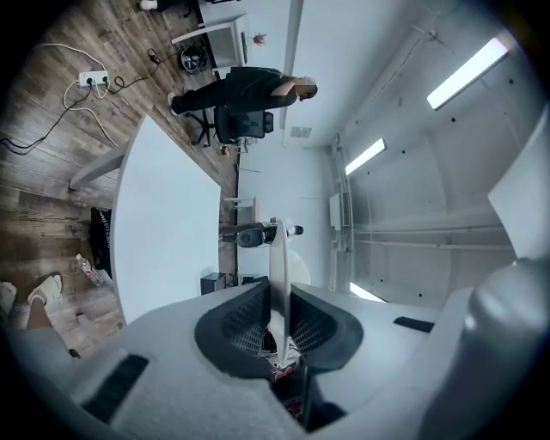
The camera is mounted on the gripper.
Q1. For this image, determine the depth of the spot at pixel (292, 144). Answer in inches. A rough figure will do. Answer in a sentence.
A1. The spot at pixel (292, 144) is at a depth of 147 inches.

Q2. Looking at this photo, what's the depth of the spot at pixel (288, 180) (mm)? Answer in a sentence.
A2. The spot at pixel (288, 180) appears at a camera distance of 3693 millimeters.

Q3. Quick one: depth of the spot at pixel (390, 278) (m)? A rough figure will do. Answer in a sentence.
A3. The depth of the spot at pixel (390, 278) is 1.98 meters.

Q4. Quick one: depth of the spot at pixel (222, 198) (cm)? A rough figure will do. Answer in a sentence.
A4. From the viewpoint of this photo, the spot at pixel (222, 198) is 261 centimeters away.

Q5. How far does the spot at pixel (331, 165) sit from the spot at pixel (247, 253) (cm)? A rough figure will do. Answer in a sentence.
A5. The estimated distance from the spot at pixel (331, 165) to the spot at pixel (247, 253) is 369 centimeters.

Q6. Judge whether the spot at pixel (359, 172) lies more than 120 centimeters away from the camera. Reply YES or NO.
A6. YES.

